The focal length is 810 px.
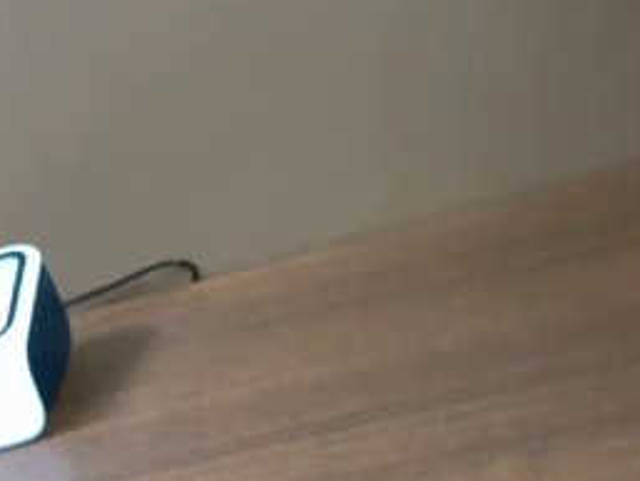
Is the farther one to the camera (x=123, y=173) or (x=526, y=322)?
(x=123, y=173)

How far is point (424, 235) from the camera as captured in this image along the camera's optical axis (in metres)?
0.610

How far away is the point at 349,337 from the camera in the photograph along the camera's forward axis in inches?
19.95

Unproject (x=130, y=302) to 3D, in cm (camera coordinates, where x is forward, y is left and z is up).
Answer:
(64.4, 14.9, -4.9)

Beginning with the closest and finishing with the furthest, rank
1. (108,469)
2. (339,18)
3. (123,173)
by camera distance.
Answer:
1. (108,469)
2. (339,18)
3. (123,173)

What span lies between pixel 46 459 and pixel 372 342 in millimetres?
206

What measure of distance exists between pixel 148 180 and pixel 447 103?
23.3cm

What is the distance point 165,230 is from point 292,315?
0.144 meters

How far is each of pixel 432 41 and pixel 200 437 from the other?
1.054 ft

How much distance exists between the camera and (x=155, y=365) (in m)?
0.546

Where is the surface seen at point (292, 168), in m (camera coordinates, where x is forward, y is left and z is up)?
(0.619, 0.020, 0.055)

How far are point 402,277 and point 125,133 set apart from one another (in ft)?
0.756

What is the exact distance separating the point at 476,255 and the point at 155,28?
27.6cm

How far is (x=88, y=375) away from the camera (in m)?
0.557

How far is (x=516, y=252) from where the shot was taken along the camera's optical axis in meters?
0.547

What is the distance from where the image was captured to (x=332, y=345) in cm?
50.6

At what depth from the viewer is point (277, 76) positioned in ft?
1.932

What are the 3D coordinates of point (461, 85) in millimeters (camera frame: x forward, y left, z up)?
(599, -106, 115)

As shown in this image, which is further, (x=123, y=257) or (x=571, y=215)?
(x=123, y=257)

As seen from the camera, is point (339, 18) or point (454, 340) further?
point (339, 18)

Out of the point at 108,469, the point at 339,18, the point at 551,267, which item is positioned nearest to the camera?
the point at 108,469

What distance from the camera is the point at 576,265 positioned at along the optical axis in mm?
508

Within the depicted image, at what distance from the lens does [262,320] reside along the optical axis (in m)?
0.559
